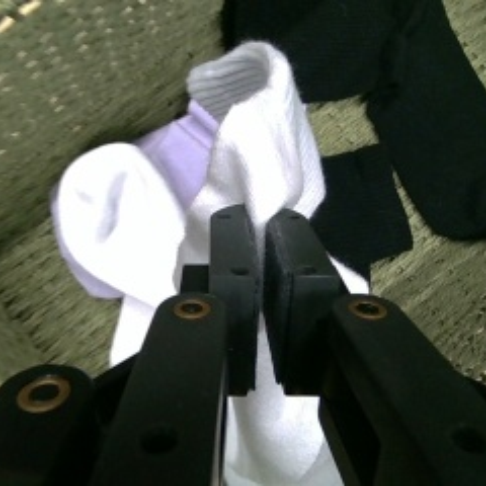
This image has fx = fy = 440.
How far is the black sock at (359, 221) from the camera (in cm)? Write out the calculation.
Actual size ≈ 6.9 cm
Edge pixels: (337, 156), (373, 262)
Size in pixels = √((373 − 337)² + (262 − 156)²) = 112 px
Distance = focal length × actual size ÷ size in pixels = 440 × 6.9 ÷ 112 = 27.1 cm
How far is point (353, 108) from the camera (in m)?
0.284
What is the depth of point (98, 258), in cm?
24.3
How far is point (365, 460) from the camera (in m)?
0.068
